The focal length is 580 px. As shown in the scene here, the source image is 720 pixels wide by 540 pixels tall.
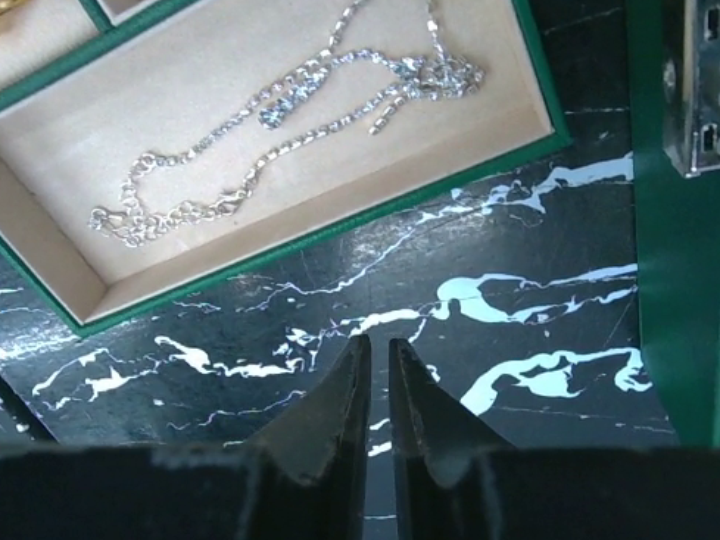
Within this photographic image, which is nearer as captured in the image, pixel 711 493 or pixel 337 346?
pixel 711 493

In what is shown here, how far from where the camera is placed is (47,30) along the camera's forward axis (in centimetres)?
13.4

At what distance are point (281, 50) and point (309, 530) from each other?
0.409 ft

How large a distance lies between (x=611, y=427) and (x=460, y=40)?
155 millimetres

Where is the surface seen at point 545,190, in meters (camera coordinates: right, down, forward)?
(0.055, -0.023, 0.167)

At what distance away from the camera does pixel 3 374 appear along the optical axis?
22.5cm

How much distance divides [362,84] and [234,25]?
35 millimetres

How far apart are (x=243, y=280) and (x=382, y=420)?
3.06 inches

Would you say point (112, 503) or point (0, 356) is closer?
point (112, 503)

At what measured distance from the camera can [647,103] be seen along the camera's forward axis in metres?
0.137

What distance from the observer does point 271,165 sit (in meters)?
0.166

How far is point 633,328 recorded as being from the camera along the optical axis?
0.190 metres

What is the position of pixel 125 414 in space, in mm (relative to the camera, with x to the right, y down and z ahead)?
(-93, 57, 232)

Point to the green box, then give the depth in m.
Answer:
(673, 281), 0.146 m

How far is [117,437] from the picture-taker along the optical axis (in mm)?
239

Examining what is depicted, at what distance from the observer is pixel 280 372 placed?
0.700 ft

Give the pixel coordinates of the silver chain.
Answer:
(290, 111)

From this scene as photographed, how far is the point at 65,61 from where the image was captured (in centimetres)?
13.7
